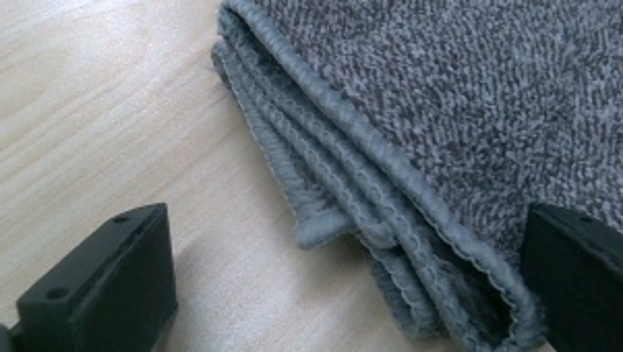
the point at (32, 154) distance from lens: 4.7 inches
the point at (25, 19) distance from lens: 5.8 inches
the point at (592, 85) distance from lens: 4.6 inches
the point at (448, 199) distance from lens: 3.3 inches
